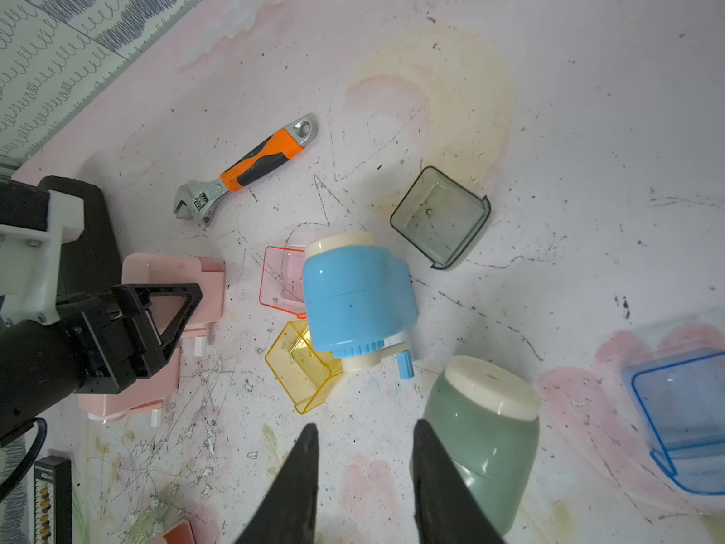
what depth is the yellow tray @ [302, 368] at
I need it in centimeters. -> 29.1
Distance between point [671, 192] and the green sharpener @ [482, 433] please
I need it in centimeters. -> 17.8
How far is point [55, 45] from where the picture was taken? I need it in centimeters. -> 42.1
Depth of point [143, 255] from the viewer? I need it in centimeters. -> 27.5
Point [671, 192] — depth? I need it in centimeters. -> 18.3
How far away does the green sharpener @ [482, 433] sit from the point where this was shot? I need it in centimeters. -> 14.7
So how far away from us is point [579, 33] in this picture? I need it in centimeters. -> 20.5
